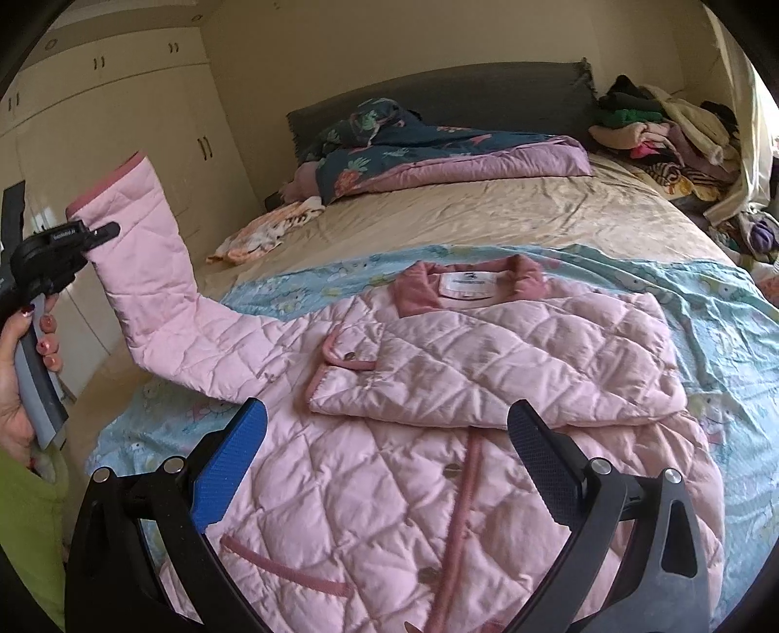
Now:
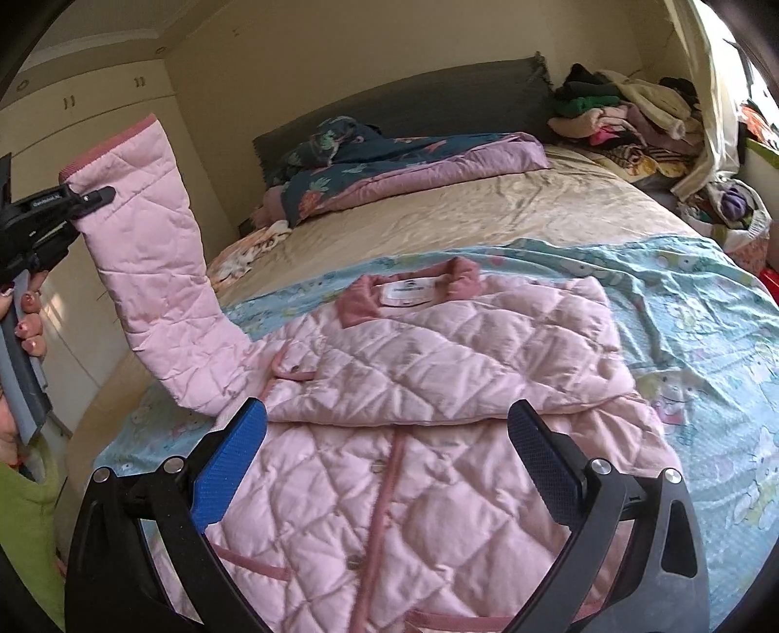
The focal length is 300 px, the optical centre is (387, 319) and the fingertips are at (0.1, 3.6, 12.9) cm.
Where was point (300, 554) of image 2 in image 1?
[366, 568]
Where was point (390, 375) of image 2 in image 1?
[466, 373]
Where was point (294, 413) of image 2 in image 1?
[354, 406]
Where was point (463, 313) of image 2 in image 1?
[536, 314]
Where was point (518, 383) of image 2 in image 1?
[593, 392]
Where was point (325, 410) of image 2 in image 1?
[394, 406]
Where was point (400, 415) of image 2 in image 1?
[480, 417]
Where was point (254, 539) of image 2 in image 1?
[305, 549]
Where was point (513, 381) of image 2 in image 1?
[589, 389]
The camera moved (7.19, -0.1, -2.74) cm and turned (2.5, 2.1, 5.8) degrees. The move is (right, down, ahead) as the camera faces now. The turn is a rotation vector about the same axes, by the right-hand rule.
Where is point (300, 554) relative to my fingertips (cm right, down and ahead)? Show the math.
In image 1: (366, 568)
Lens distortion: too large to triangulate
Estimated depth ≈ 19.0 cm
Right of the camera ≈ -7.5 cm
Down from the camera ≈ 20.1 cm
Offset = (right, down, depth) - fingertips = (-7.5, 20.1, 19.0) - (0.1, 3.6, 12.9) = (-7.6, 16.5, 6.1) cm
Between the fingers? no
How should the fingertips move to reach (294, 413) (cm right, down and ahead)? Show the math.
In image 1: (354, 406)
Lens distortion: too large to triangulate
Estimated depth ≈ 32.2 cm
Right of the camera ≈ -10.7 cm
Down from the camera ≈ 10.8 cm
Offset = (right, down, depth) - fingertips = (-10.7, 10.8, 32.2) - (0.1, 3.6, 12.9) = (-10.8, 7.2, 19.3) cm
Between the fingers? no
